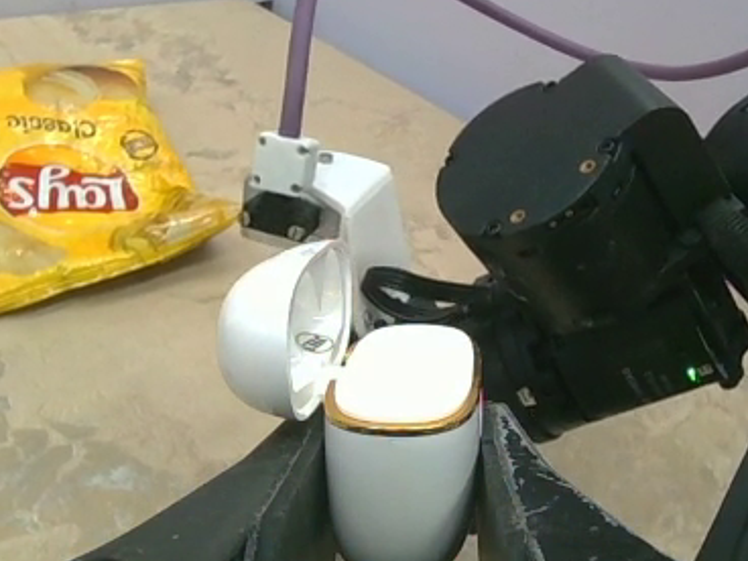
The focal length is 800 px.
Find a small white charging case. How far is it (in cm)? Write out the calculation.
Position in the image: (401, 399)
Opposite edges: (277, 254), (464, 535)
Apparent size = √((464 - 277)² + (535 - 254)²) = 338 px
True size ≈ 5.0 cm
Distance from the camera = focal length · true size / apparent size = 800 · 5.0 / 338 = 11.8 cm
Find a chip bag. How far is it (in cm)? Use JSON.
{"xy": [57, 190], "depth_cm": 49.4}
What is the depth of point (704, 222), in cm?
23.4
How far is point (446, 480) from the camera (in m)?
0.11
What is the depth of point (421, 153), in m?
0.73
